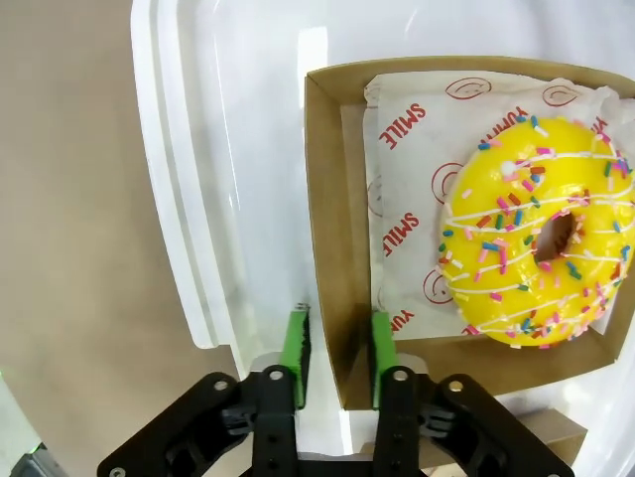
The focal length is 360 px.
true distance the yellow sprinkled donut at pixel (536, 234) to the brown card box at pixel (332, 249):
0.075 m
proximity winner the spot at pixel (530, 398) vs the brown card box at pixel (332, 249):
The brown card box at pixel (332, 249)
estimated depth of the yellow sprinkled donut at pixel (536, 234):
0.112 m
